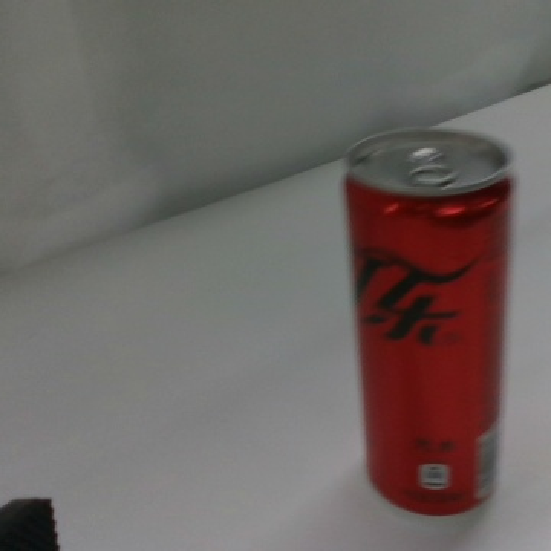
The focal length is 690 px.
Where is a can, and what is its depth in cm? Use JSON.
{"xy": [420, 427], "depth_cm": 24.7}
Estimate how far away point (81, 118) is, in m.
0.431
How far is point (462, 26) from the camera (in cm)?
64.1
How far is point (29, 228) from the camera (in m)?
0.439
